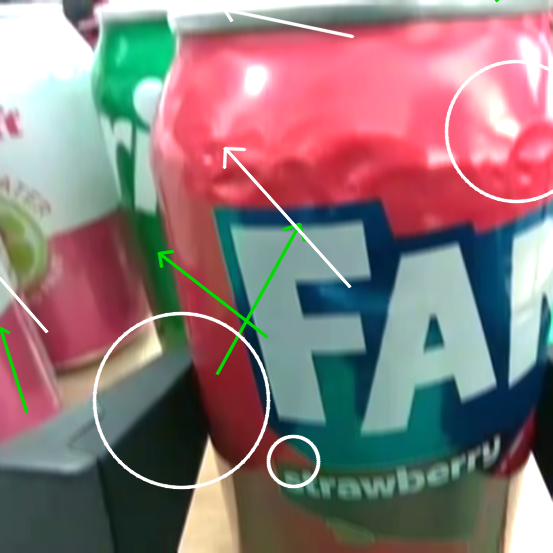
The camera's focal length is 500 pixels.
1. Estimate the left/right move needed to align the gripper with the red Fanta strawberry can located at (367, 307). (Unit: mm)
5 left
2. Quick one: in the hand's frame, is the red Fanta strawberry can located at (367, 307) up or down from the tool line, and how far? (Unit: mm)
30 up
